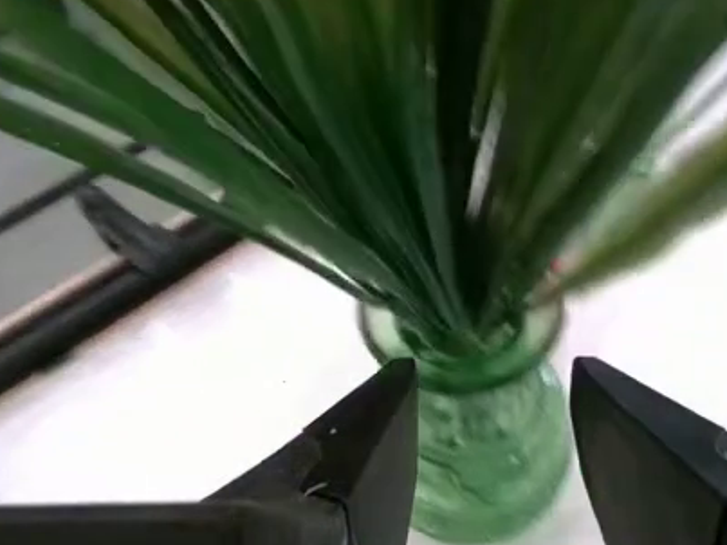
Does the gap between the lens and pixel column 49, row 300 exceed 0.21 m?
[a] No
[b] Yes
b
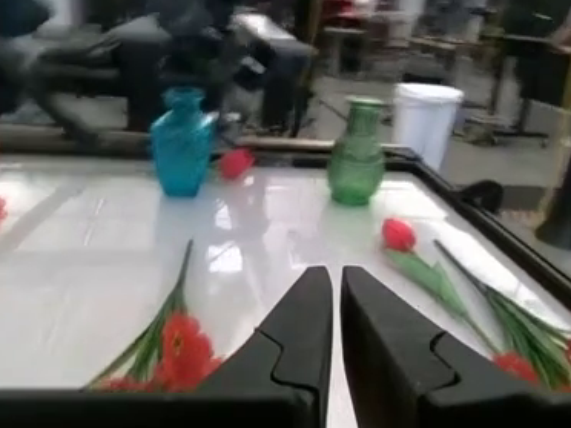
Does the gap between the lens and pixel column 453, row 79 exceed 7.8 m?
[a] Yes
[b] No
b
